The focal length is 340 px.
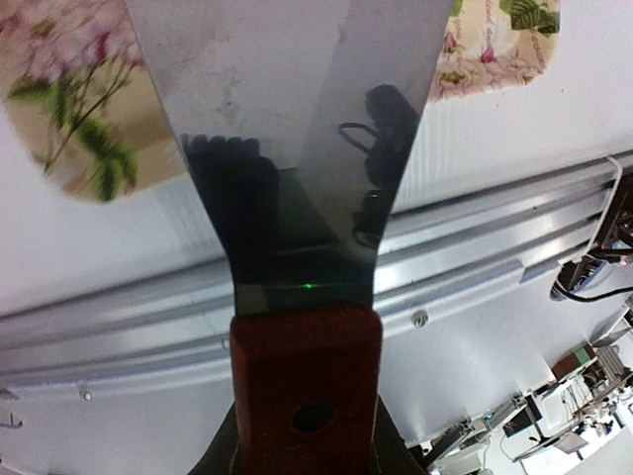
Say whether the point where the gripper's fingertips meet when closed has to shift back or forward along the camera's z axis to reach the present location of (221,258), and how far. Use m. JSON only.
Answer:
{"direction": "forward", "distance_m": 0.066}

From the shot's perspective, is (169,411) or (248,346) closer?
(248,346)

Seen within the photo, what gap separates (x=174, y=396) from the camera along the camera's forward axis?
218mm

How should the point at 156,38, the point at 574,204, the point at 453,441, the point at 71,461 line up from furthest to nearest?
the point at 453,441
the point at 71,461
the point at 574,204
the point at 156,38

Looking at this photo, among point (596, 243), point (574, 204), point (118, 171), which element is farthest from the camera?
point (596, 243)

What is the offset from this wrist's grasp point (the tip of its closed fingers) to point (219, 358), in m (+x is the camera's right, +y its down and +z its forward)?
(-0.054, 0.025, 0.096)

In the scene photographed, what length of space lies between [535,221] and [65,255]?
26.5 centimetres

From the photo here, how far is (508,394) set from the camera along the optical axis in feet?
1.535

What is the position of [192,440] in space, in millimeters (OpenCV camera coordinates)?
(-120, 217, 291)

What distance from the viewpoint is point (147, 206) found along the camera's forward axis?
0.133 m

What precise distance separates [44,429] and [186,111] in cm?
41.2

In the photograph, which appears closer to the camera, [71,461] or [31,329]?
[31,329]

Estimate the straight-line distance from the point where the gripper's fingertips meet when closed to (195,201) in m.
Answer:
0.092

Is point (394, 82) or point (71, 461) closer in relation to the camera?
point (394, 82)

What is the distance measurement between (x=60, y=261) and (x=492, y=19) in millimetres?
229

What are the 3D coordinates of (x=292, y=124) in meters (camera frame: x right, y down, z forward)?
(-0.002, -0.017, 0.051)

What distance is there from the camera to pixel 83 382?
18.3 cm

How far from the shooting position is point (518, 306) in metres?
0.242

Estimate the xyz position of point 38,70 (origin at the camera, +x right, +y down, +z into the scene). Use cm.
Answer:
(-9.5, -5.7, 8.3)

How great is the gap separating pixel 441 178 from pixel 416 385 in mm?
230

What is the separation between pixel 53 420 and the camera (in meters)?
0.231

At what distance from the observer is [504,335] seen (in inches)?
10.89

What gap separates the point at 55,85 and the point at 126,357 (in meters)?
0.159

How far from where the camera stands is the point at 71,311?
15.4 centimetres

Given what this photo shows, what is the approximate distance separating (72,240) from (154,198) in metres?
0.051

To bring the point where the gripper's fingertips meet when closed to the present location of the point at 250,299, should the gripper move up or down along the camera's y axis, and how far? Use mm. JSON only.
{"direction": "up", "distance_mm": 39}

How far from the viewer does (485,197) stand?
0.548 feet
